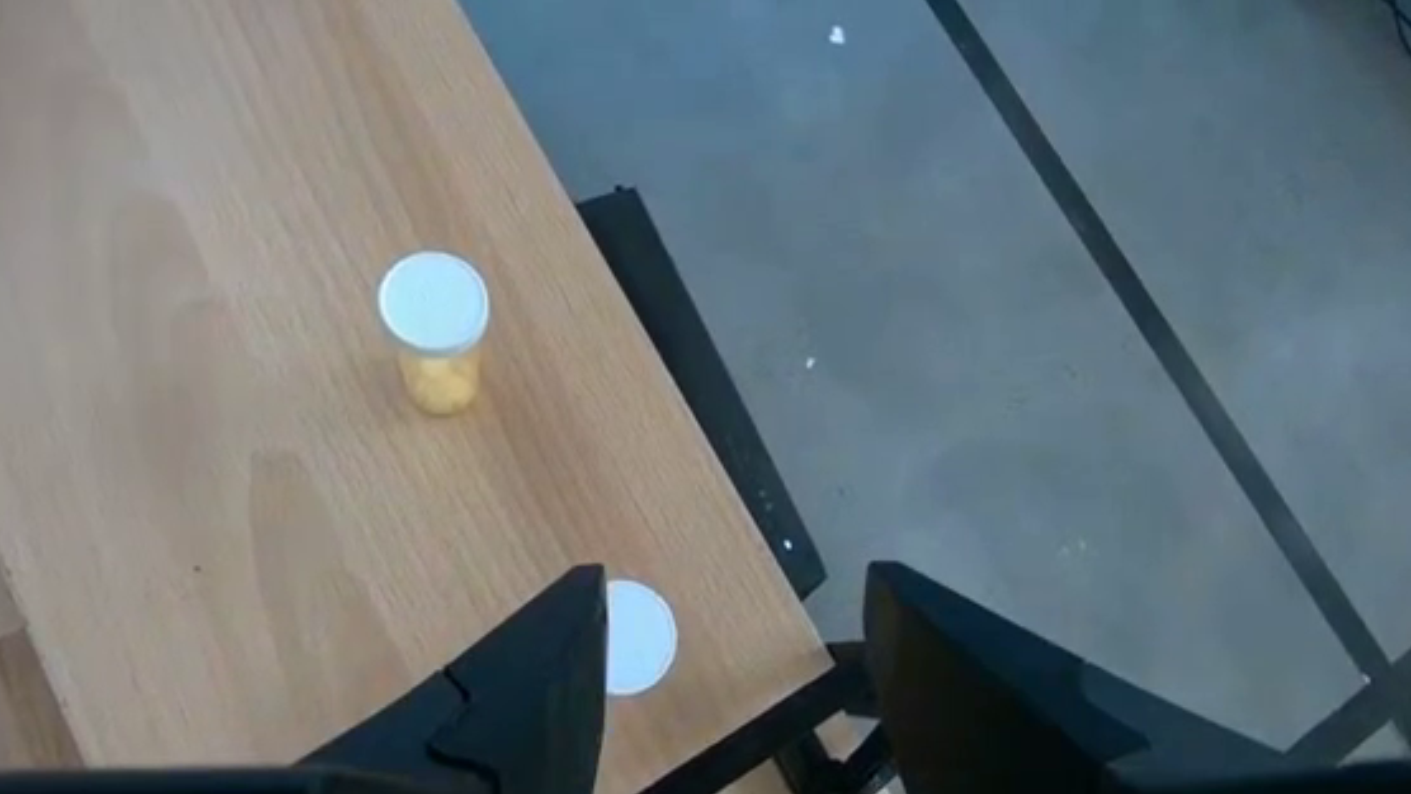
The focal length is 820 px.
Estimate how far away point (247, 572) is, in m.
0.234
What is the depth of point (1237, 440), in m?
1.617
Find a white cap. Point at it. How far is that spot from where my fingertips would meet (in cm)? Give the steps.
Where the fingertips would meet: pixel (749, 594), depth ≈ 10.9 cm
White cap: pixel (432, 287), depth ≈ 20.4 cm
Ahead = object depth − fingertip depth = 20.4 − 10.9 = 9.5 cm
Right of the fingertips ≈ -6.9 cm
Down from the fingertips ≈ -6.0 cm
Straight-line distance = √(ahead² + right² + down²) = √(9.5² + (-6.9)² + (-6.0)²) = 13.2 cm
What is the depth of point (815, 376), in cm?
144.1
